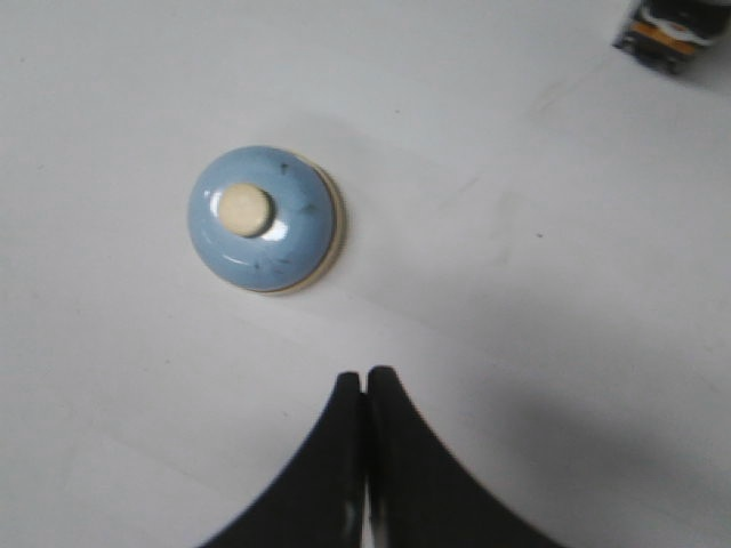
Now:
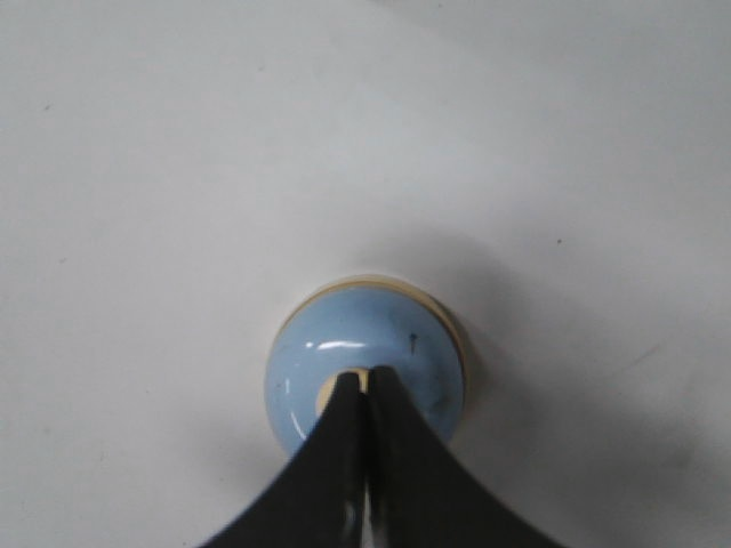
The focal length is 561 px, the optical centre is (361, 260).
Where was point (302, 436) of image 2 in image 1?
[210, 243]
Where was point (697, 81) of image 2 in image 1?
out of view
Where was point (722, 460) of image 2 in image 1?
[531, 255]
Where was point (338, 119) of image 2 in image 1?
[233, 40]
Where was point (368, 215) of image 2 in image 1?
[260, 107]
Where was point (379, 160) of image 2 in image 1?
[265, 66]
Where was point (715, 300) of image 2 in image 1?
[513, 140]
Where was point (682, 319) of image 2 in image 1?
[491, 156]
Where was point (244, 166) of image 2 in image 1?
[167, 81]
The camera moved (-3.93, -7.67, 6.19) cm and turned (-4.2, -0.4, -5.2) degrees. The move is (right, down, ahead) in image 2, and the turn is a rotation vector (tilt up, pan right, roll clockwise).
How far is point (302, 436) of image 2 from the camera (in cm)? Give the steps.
Match in image 1: (210, 243)
Lens distortion: small
Without the rotation = (210, 243) rotated by (4.2, 0.4, 5.2) degrees = (217, 188)
Disparity in y = 188 - 436 = -248 px
Pixels from centre = 188 - 260 = -72 px
Depth = (focal length · move down - pixels from centre · move ahead) / disparity = (561 · (-7.67) - (-72) · 6.19) / (-248) = (-4302.87 - (-445.68)) / (-248) = -3857.19 / (-248) = 15.6 cm
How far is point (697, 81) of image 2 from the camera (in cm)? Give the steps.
Match in image 1: out of view, so can't triangulate
Estimated depth ≈ 18.0 cm
